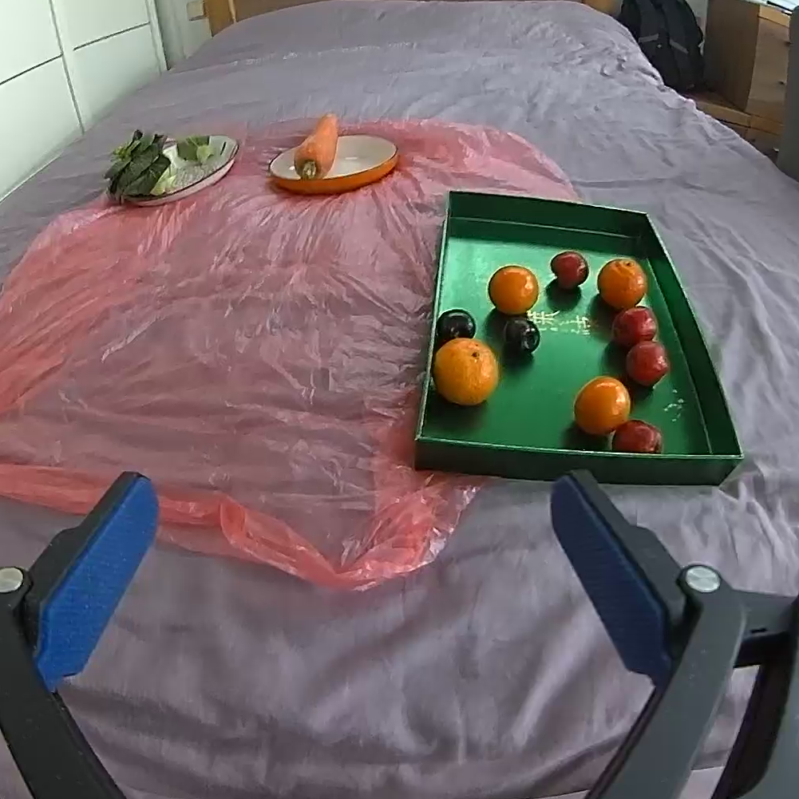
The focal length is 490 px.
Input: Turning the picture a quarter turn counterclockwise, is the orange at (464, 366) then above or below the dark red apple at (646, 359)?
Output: below
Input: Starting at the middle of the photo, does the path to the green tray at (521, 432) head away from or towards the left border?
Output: away from
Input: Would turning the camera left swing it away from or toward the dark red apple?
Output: away from
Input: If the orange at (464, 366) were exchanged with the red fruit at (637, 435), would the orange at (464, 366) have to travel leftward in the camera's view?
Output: no
